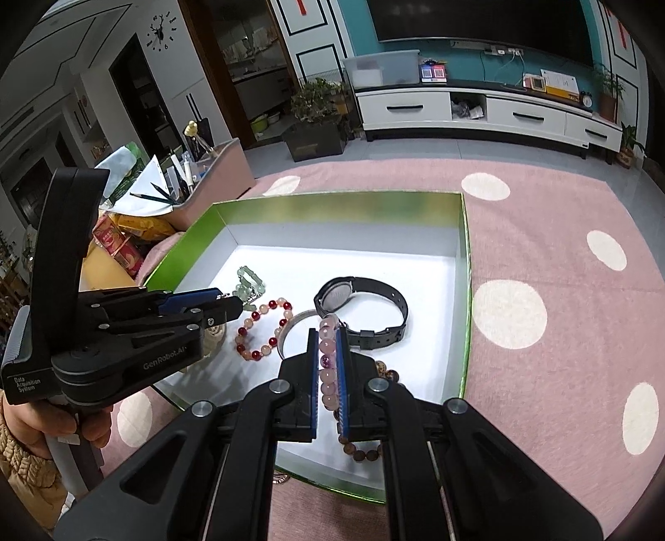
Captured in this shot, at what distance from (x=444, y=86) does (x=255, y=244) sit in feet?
5.18

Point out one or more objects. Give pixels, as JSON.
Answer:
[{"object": "pale pink bead bracelet", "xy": [326, 354]}]

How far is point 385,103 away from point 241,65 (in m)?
2.93

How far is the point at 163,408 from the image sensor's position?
0.19m

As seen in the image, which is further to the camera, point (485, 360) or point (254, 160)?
point (254, 160)

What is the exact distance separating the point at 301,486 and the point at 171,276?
0.24m

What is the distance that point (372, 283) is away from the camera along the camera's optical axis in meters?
0.21

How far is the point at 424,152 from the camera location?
1351 millimetres

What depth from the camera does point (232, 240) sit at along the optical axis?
0.32 metres

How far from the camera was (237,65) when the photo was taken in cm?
266.7

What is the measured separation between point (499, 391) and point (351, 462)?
0.11 meters

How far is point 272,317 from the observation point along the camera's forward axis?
0.23m

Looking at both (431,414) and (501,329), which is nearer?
(431,414)

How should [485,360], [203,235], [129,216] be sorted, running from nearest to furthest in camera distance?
[485,360], [203,235], [129,216]

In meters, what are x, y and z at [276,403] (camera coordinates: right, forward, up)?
(-0.016, 0.070, -0.041)

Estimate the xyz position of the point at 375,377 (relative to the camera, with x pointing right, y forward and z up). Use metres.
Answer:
(0.016, 0.083, -0.037)

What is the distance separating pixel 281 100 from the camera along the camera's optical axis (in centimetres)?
302.8

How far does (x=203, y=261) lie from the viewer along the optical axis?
281 mm
